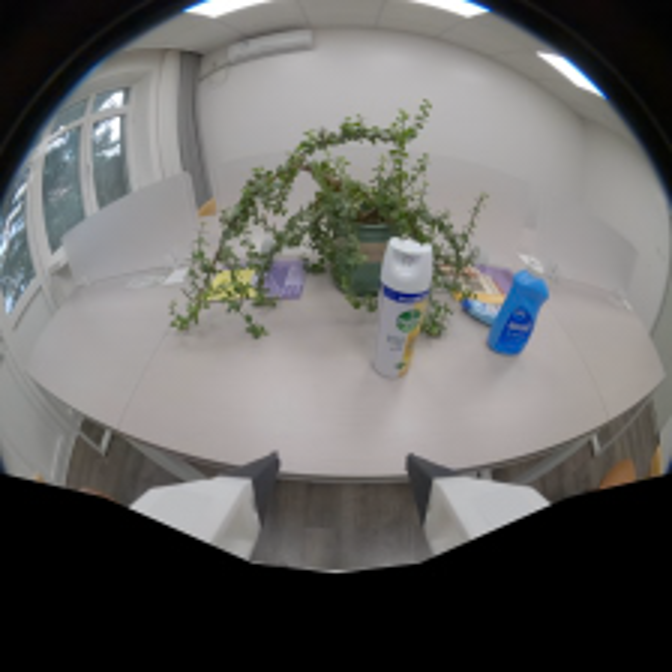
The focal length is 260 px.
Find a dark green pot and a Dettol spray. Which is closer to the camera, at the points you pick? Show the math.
Dark green pot: pixel (364, 256), depth ≈ 39.8 cm
Dettol spray: pixel (400, 307), depth ≈ 31.5 cm
Depths: 31.5 < 39.8
Closer: Dettol spray
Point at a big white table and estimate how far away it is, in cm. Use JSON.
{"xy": [226, 376], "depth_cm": 41.5}
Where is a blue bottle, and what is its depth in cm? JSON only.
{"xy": [517, 316], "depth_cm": 37.5}
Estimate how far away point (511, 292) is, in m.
0.369
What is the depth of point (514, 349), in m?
0.423
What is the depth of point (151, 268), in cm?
75.4
